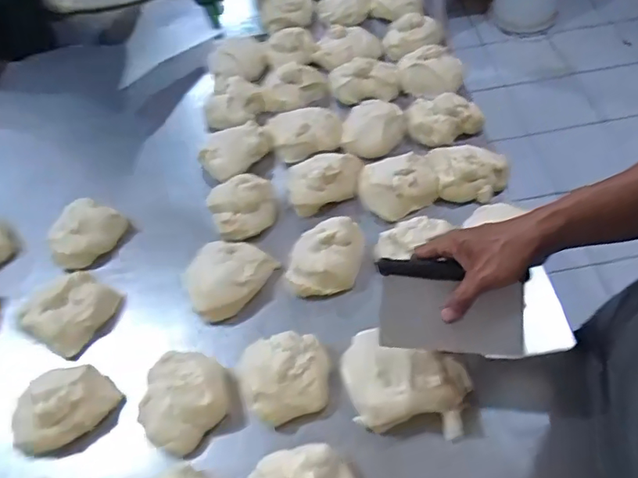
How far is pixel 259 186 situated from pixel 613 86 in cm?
197.6

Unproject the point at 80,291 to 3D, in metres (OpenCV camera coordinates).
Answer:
(-0.315, 0.070, 0.730)

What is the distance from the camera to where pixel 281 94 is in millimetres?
911

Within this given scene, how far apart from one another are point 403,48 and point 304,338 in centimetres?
60.6

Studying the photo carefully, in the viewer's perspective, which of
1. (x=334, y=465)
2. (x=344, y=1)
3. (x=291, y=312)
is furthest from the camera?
(x=344, y=1)

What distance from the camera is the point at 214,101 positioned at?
913 millimetres

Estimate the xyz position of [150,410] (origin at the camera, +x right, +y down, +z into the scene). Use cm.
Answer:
(-18.9, 19.4, 61.7)

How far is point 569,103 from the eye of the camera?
81.45 inches

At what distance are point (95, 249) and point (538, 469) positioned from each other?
2.154 ft

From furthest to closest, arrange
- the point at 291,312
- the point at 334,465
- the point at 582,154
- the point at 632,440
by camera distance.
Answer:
the point at 582,154, the point at 291,312, the point at 334,465, the point at 632,440

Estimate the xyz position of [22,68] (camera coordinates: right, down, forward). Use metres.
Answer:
(-0.613, -0.357, 1.131)

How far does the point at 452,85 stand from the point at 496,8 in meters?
1.52

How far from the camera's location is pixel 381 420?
56.7cm

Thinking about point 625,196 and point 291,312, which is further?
point 291,312

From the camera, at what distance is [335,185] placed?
0.77m

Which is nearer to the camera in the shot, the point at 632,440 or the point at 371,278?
the point at 632,440

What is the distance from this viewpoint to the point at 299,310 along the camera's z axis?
2.275ft

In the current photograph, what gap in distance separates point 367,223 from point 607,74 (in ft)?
6.33

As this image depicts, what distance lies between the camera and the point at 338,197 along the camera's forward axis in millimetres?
774

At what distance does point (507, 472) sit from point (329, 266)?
317 mm

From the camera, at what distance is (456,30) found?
231.2 cm

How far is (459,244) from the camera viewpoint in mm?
512
